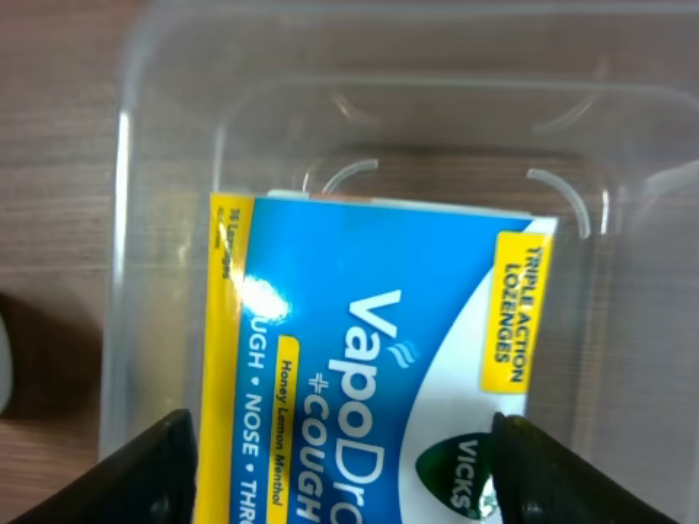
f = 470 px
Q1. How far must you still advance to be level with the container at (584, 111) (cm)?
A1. About 10.5 centimeters along the axis.

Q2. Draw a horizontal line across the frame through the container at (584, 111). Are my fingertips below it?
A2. Yes.

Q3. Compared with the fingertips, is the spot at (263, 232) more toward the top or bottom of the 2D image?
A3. The spot at (263, 232) is closer to the top edge than the fingertips.

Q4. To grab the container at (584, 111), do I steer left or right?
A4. Pretty sure it's right.

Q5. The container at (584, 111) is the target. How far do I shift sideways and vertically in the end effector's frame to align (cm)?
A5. Move the gripper 8.2 centimeters to the right and 5.0 centimeters up.

